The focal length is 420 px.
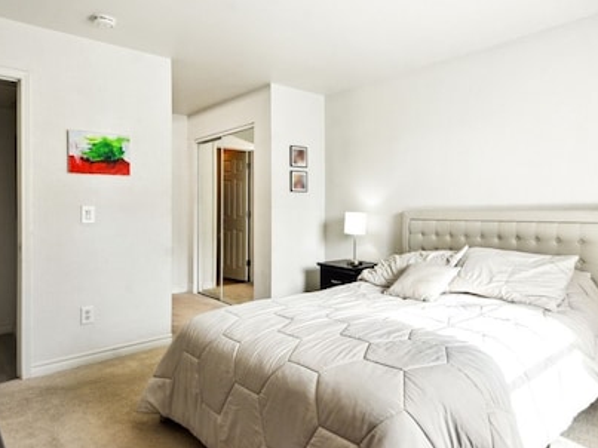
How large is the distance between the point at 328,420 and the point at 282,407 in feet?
0.79

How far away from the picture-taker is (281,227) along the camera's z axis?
14.8 feet

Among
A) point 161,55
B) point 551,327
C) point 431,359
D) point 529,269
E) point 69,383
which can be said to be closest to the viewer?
point 431,359

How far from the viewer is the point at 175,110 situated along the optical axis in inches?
220

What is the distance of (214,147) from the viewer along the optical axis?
219 inches

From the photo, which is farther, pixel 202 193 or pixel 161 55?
pixel 202 193

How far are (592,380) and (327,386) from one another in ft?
5.07

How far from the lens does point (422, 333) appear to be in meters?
1.92

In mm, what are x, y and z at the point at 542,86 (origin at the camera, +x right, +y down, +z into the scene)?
(1824, -1027, 2974)

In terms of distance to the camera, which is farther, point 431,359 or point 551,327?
point 551,327

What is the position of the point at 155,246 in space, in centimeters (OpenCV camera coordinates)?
(-124, 19, 378)

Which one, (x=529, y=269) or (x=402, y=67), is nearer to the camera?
(x=529, y=269)

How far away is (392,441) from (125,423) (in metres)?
1.82

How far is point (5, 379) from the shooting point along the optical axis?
319 cm

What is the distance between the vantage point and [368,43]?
10.7 ft

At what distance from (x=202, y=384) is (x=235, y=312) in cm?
42

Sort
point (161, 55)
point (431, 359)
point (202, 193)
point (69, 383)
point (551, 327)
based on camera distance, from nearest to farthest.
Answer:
point (431, 359), point (551, 327), point (69, 383), point (161, 55), point (202, 193)

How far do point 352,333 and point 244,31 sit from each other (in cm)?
235

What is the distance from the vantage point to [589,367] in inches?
82.9

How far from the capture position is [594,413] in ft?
7.89

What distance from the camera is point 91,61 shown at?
3.35 metres

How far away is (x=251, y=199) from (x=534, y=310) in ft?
12.1

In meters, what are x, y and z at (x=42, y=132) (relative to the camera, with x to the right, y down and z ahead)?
(-1.86, -0.67, 3.17)
